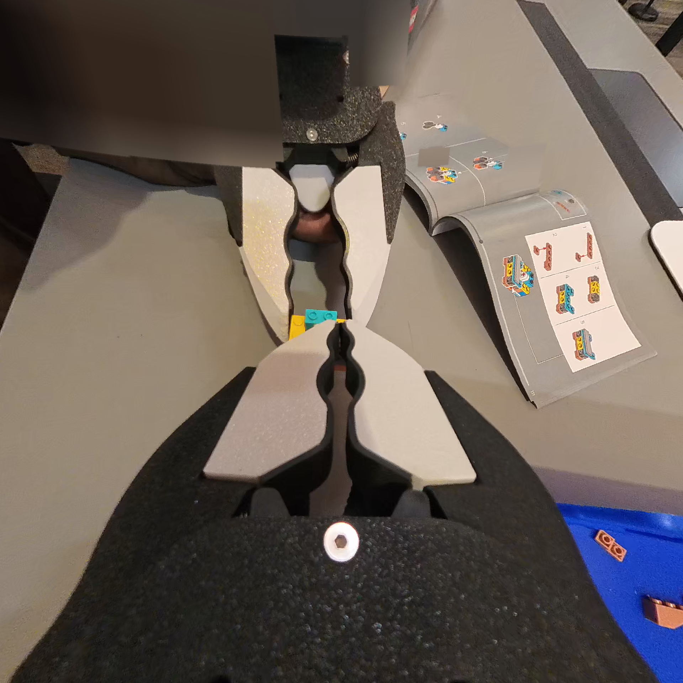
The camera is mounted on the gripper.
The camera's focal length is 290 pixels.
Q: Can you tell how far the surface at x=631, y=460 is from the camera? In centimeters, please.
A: Around 20.4 cm.
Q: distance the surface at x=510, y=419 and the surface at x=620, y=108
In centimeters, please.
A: I'd say 46.0 cm.
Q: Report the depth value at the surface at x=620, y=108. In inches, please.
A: Its depth is about 14.6 in.
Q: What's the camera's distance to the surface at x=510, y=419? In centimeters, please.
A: The camera is 20.8 cm from the surface at x=510, y=419.
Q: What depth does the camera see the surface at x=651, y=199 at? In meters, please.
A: That's 0.310 m.
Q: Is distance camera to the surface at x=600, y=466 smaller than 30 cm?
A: Yes.
